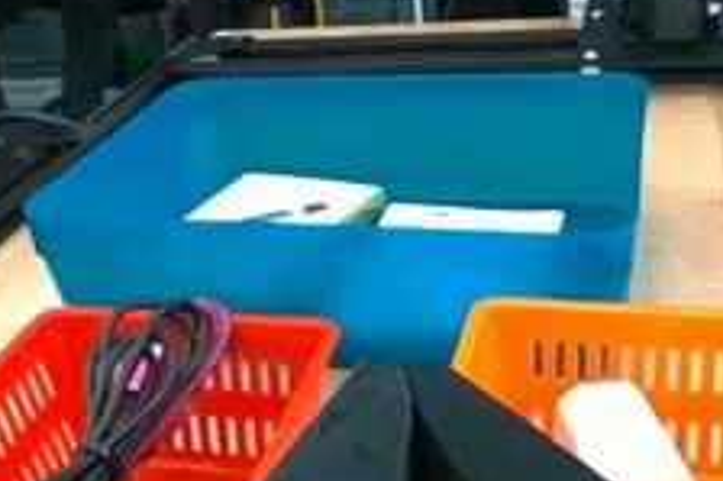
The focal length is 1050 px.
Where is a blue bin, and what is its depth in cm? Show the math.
Location: (495, 140)
Endpoints: (27, 219), (637, 219)
Size in the image = 637 - 27 = 610 px
Physical size: about 29.2 cm
Distance = focal length * physical size / size in the image = 1050 * 29.2 / 610 = 50.3 cm
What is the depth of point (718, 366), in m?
0.328
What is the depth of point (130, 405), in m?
0.328
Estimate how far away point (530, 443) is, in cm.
8.4
